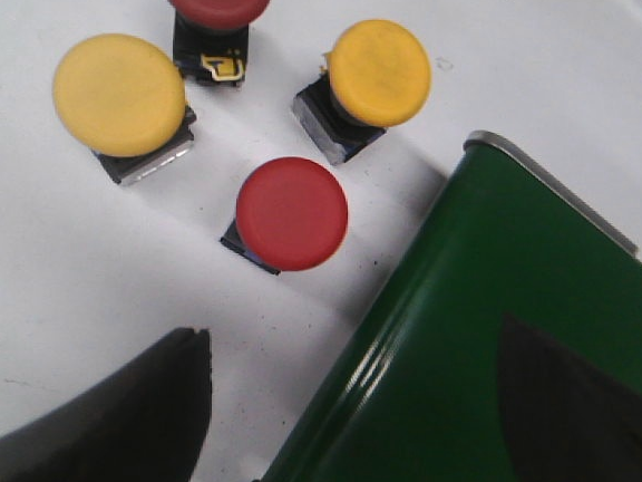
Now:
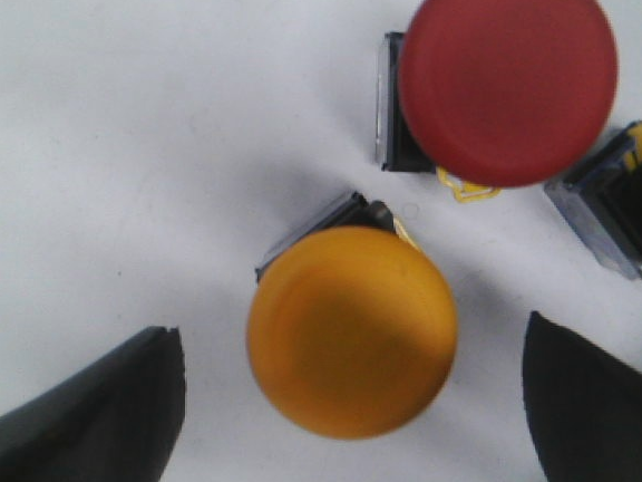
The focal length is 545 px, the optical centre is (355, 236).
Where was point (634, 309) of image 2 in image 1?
[354, 197]
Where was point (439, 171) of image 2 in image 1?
[202, 58]
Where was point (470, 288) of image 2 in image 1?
[241, 171]
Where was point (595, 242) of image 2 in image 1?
[321, 140]
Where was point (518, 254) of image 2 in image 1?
[275, 152]
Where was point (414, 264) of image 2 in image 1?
[157, 56]
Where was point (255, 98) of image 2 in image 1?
[89, 23]
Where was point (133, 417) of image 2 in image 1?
on the gripper
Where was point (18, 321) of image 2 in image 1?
out of view
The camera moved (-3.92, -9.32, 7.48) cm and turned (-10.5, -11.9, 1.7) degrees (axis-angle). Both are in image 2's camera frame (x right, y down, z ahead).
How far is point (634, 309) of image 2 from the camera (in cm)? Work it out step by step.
Match in image 1: (354, 197)
Lens distortion: small
With the camera's turn undone = (354, 197) rotated by (10.5, 11.9, -1.7) degrees = (468, 90)
Disparity in y = 90 - 309 = -219 px
Pixels from centre = 90 - 236 = -146 px
Depth = (focal length · move down - pixels from centre · move ahead) / disparity = (545 · (-9.32) - (-146) · 7.48) / (-219) = (-5079.4 - (-1092.08)) / (-219) = -3987.32 / (-219) = 18.2 cm
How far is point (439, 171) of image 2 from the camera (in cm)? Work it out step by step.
Match in image 1: (202, 58)
Lens distortion: small
With the camera's turn undone = (202, 58) rotated by (10.5, 11.9, -1.7) degrees = (305, -48)
Disparity in y = -48 - 171 = -219 px
Pixels from centre = -48 - 236 = -284 px
Depth = (focal length · move down - pixels from centre · move ahead) / disparity = (545 · (-9.32) - (-284) · 7.48) / (-219) = (-5079.4 - (-2124.32)) / (-219) = -2955.08 / (-219) = 13.5 cm
